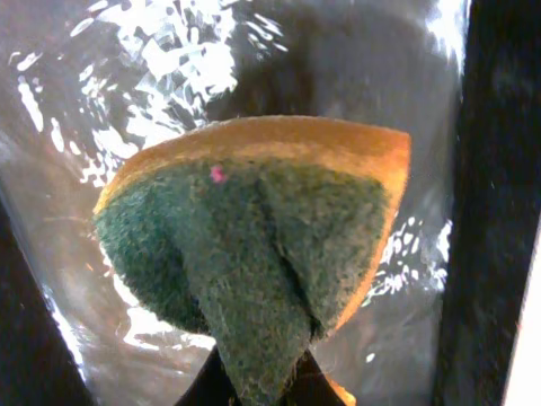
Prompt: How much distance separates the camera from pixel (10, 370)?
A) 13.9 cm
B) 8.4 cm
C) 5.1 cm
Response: A

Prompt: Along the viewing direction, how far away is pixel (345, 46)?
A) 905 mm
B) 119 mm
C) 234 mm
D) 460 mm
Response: B

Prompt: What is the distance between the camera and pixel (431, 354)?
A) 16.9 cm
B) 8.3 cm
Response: A

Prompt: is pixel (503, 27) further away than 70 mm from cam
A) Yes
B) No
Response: A

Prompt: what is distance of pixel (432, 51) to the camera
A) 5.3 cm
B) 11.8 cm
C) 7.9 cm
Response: B

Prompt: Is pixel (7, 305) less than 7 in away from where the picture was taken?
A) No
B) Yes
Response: B

